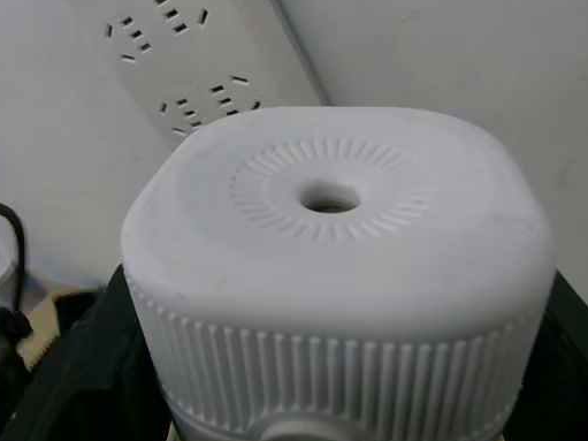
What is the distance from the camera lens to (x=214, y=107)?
0.204 metres

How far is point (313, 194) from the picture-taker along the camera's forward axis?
69 millimetres

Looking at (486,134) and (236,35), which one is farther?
(236,35)

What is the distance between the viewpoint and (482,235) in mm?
57

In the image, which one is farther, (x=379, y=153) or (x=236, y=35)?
(x=236, y=35)

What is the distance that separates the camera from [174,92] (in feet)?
0.678

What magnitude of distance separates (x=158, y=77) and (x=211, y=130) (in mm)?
140

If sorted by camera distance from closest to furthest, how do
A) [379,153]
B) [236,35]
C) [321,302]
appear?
[321,302], [379,153], [236,35]

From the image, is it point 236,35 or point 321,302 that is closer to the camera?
point 321,302

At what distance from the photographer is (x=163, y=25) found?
0.606 feet

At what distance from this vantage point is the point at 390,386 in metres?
0.054

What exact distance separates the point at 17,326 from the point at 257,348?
0.166 meters

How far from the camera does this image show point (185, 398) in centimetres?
6.2

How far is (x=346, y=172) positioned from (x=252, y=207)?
0.055ft

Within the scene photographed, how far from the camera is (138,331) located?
0.215 ft

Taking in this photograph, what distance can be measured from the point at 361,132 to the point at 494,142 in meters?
0.022

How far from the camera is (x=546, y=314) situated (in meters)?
0.068

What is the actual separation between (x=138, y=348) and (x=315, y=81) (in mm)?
164

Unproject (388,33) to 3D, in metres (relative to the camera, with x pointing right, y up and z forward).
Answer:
(0.040, 0.078, 0.185)

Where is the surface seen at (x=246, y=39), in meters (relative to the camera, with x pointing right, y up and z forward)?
(-0.019, 0.074, 0.180)

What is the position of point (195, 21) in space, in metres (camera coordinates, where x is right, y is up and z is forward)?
(-0.041, 0.082, 0.179)

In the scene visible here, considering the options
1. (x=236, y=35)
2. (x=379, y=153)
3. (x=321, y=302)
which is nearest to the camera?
(x=321, y=302)

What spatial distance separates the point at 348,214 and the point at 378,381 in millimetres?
22
